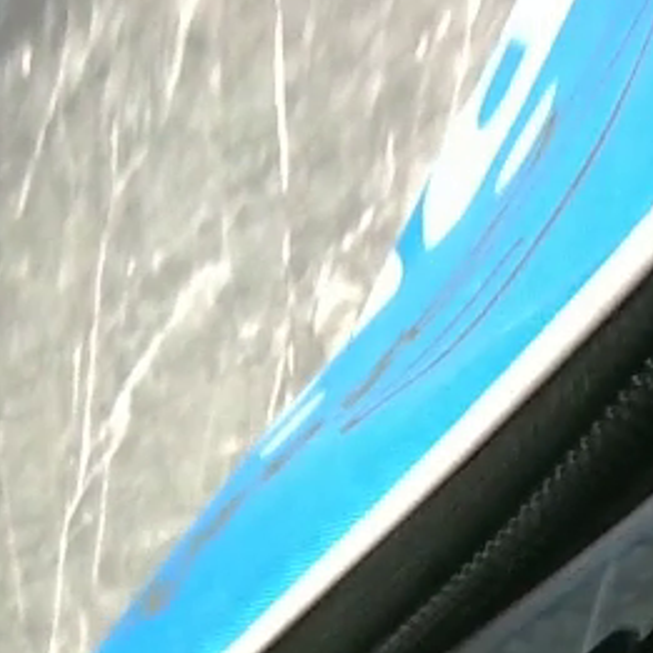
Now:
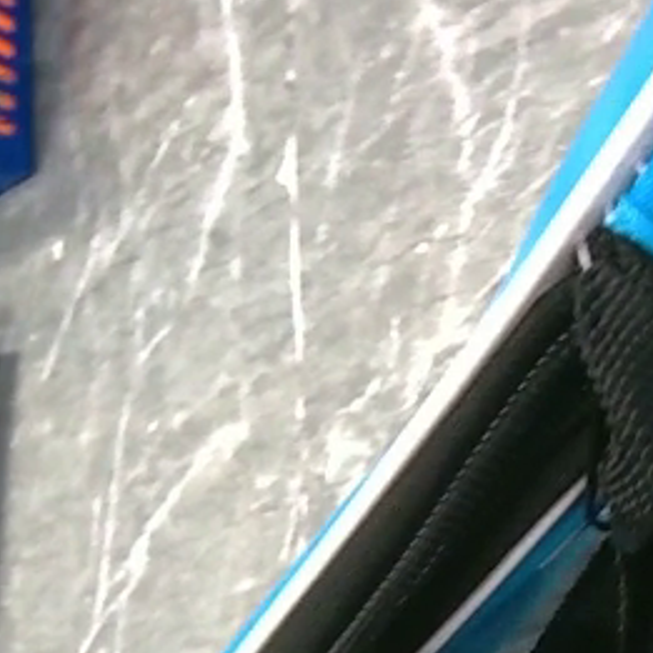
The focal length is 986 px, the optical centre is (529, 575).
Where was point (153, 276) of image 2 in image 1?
[127, 92]
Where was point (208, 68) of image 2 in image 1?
out of view
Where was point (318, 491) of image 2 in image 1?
[306, 343]
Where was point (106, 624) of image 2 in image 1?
[90, 487]
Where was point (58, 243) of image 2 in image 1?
[27, 55]
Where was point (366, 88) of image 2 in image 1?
out of view
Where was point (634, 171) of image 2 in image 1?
moved
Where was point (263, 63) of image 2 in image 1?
out of view
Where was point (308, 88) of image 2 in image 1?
out of view
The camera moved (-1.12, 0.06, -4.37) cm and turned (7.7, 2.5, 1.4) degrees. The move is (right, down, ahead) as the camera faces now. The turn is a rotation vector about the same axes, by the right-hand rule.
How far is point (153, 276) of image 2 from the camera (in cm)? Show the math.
In image 1: (127, 92)
Lens distortion: too large to triangulate
Depth: about 46.8 cm
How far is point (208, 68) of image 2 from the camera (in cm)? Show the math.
In image 1: out of view, so can't triangulate
Depth: about 45.2 cm
